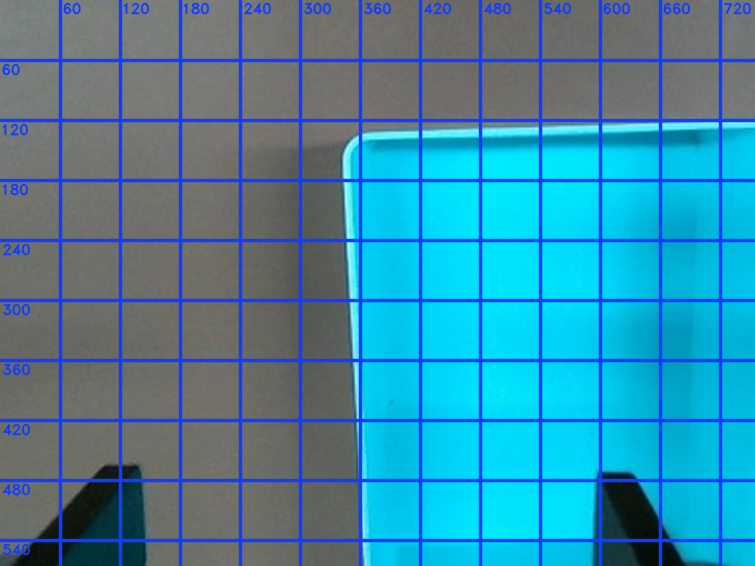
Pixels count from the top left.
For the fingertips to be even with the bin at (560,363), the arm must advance 37 cm.
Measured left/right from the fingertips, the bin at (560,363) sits 11 cm to the right.
